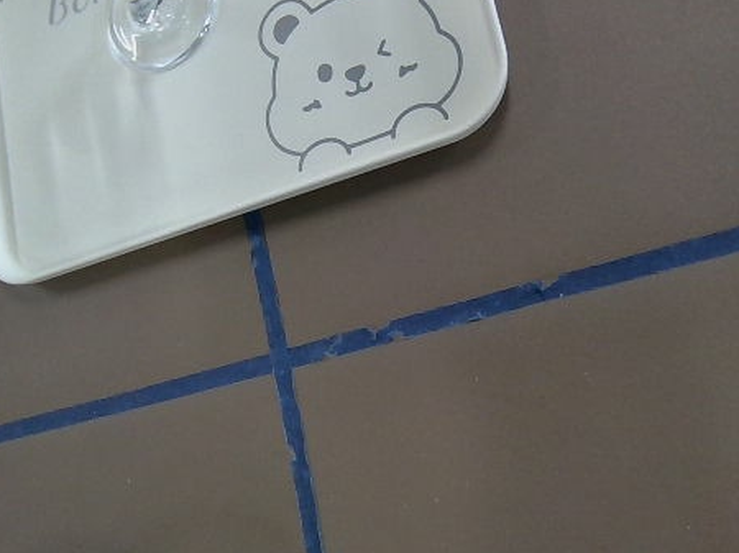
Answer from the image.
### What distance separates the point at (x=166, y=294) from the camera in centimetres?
39.9

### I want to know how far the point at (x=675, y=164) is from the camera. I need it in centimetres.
30.9

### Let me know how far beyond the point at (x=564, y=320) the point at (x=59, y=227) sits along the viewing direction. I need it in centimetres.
10.9

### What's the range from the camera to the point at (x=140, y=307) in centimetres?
40.4

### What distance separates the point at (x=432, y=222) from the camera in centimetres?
34.7

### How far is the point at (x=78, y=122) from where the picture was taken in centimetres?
43.2

